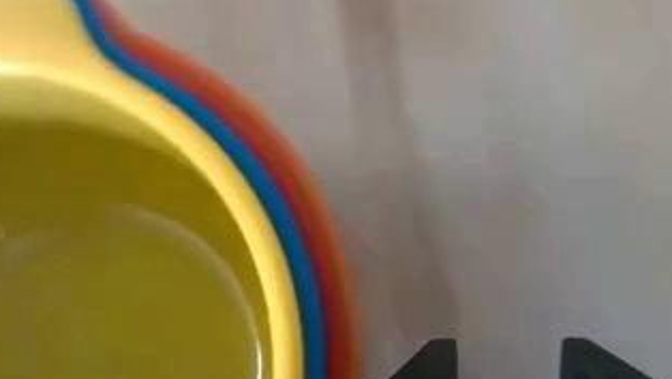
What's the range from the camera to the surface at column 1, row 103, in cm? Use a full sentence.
The surface at column 1, row 103 has a depth from the camera of 8.9 cm.
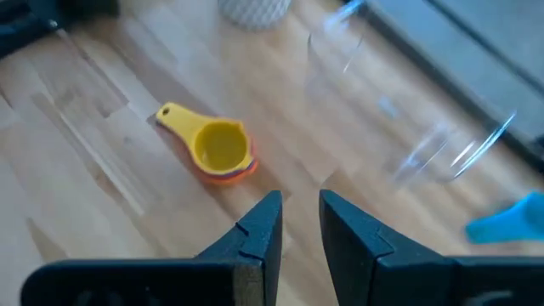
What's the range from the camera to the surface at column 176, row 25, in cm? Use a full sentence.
The surface at column 176, row 25 has a depth from the camera of 46.8 cm.
